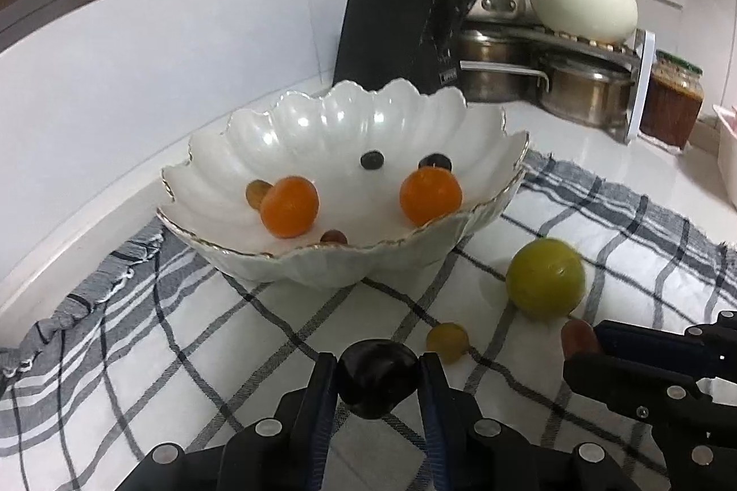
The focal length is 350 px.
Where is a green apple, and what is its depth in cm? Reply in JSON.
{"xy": [545, 279], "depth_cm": 17.3}
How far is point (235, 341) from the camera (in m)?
0.21
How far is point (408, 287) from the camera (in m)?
0.23
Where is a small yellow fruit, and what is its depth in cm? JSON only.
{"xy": [446, 339], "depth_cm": 17.7}
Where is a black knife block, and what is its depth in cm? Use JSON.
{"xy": [397, 28], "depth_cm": 30.3}
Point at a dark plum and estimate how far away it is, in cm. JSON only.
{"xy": [376, 383], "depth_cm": 10.7}
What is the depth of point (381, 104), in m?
0.34
